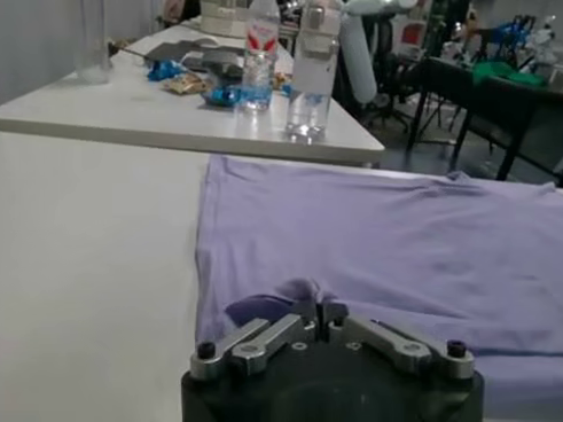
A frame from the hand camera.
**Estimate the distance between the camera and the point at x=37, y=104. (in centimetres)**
It's about 59.4 centimeters away.

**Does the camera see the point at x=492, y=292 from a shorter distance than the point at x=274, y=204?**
yep

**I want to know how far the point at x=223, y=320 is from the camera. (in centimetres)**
That's 26.1 centimeters.

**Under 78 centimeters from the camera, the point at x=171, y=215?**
yep

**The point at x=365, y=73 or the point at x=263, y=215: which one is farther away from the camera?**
The point at x=365, y=73 is more distant.

